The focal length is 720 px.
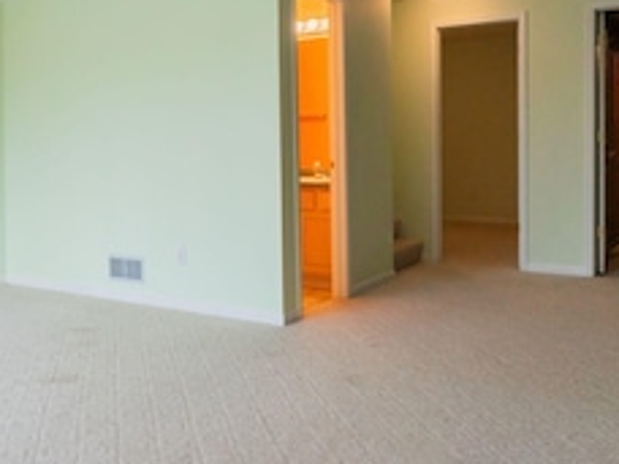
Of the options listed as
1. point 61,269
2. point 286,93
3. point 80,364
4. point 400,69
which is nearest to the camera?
point 80,364

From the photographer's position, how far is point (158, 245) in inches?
193

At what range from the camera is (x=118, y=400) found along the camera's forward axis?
10.4ft

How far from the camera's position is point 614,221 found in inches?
287

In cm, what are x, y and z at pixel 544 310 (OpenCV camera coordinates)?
(147, 49, 489)

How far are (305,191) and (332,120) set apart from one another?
0.91m

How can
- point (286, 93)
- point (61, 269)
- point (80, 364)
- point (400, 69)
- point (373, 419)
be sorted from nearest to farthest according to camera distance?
point (373, 419) → point (80, 364) → point (286, 93) → point (61, 269) → point (400, 69)

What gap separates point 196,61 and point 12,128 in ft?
6.70

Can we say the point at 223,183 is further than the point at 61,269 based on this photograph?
No

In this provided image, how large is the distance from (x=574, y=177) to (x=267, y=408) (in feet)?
12.6

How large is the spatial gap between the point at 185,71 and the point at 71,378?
215cm

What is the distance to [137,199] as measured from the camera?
4964 millimetres

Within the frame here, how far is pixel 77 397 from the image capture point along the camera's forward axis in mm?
3208

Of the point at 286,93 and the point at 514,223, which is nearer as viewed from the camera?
the point at 286,93

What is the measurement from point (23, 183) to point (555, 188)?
14.2 ft

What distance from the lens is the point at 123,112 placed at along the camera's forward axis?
16.3 ft

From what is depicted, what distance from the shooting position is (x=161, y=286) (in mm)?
4937

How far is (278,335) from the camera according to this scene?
423cm

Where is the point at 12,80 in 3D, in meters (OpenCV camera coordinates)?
(-2.47, -1.26, 5.60)

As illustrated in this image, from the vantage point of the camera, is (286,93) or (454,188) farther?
(454,188)

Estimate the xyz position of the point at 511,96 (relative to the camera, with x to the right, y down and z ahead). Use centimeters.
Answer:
(253, -178, 955)

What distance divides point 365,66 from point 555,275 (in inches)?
90.9

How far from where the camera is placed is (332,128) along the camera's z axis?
5047 millimetres
